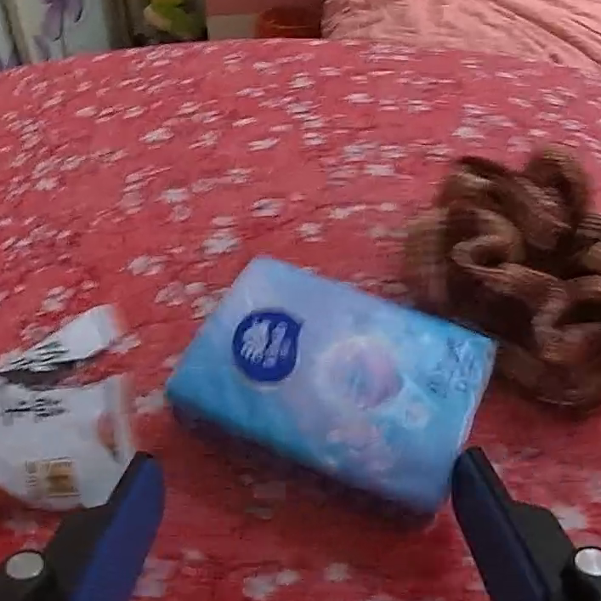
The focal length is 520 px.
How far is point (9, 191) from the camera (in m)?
0.21
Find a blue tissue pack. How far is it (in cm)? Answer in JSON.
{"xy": [331, 382], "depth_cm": 12.7}
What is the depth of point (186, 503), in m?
0.13
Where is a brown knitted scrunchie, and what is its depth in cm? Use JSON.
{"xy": [533, 281], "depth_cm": 13.8}
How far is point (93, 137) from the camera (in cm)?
23.6
